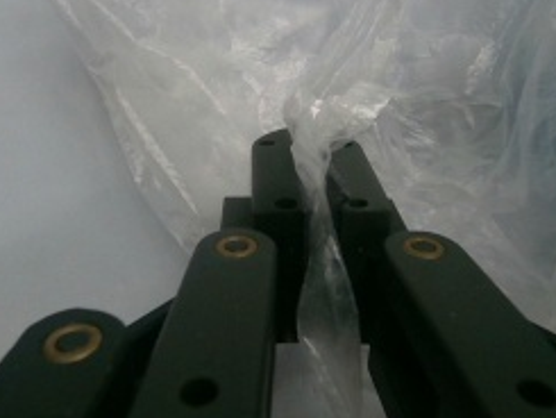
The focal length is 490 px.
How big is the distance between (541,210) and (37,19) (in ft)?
0.445

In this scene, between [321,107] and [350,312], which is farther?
[321,107]

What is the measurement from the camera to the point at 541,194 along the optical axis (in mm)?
118

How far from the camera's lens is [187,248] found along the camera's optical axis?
100 mm

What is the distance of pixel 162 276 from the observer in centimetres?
10.7

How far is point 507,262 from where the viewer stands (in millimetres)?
109

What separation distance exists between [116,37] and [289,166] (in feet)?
0.170

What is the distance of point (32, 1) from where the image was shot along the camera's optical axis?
0.128m

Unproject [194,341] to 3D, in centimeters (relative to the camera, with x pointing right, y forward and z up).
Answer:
(-1.0, 5.8, -1.5)

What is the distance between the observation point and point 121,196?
0.359ft

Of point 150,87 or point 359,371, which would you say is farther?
point 150,87

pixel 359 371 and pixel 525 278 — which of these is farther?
pixel 525 278

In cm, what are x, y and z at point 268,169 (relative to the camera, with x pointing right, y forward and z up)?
(-0.2, 9.1, 0.7)

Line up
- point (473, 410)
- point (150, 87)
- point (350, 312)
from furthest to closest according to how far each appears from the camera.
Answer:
1. point (150, 87)
2. point (350, 312)
3. point (473, 410)

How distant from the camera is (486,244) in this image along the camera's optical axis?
110 mm

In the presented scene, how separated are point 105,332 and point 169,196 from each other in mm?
44

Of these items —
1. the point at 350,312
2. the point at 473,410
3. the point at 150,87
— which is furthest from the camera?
the point at 150,87

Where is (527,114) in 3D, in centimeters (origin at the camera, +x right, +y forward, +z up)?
(6.3, 12.4, 2.4)

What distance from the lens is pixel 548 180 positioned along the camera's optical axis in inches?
4.70

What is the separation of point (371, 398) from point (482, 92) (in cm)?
8.2

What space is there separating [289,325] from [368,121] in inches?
1.96

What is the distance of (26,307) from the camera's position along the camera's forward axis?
100mm
